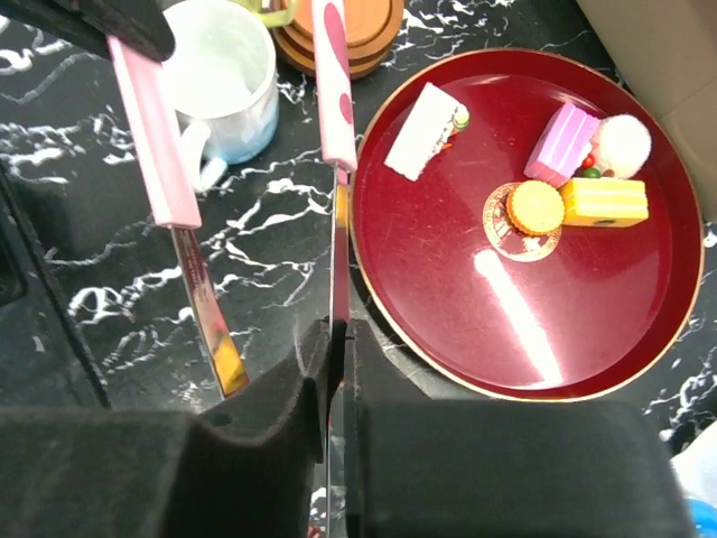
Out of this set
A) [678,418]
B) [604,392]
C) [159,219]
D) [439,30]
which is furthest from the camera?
[439,30]

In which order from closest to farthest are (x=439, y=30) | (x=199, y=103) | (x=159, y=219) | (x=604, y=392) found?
1. (x=159, y=219)
2. (x=199, y=103)
3. (x=604, y=392)
4. (x=439, y=30)

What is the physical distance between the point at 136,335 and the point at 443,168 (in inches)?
11.00

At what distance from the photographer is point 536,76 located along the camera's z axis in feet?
1.443

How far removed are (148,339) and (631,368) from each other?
0.374 m

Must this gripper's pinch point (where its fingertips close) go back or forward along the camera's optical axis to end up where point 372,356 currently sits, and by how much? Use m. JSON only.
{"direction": "back", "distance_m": 0.041}

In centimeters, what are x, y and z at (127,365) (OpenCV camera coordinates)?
(-17.1, 7.2, 35.7)

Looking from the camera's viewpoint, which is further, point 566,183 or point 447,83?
point 447,83

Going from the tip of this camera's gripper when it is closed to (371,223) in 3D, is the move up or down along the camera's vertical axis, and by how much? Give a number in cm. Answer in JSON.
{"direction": "up", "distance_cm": 5.6}

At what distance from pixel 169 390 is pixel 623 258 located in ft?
1.269

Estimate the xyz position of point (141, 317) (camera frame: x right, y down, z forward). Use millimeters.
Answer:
(-163, 37, 366)

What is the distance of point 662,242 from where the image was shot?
0.425 m

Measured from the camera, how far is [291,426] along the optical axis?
0.246 feet

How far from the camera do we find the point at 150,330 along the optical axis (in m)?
0.365

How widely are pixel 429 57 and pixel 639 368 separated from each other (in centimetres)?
31.8

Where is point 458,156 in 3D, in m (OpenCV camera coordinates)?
(0.087, -0.097, 0.420)

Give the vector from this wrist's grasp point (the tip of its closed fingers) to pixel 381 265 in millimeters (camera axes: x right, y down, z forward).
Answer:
(25, -22, 242)

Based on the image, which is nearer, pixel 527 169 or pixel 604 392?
pixel 604 392

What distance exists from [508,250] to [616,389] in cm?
13.5

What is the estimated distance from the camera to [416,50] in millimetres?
441

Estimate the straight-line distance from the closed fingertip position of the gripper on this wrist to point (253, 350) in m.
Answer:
0.237

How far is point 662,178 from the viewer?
431mm

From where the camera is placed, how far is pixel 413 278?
39.2 cm

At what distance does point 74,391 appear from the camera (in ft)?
1.154

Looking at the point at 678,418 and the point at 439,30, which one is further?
the point at 439,30

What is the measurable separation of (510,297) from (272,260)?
19.5cm

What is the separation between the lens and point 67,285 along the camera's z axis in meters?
0.365
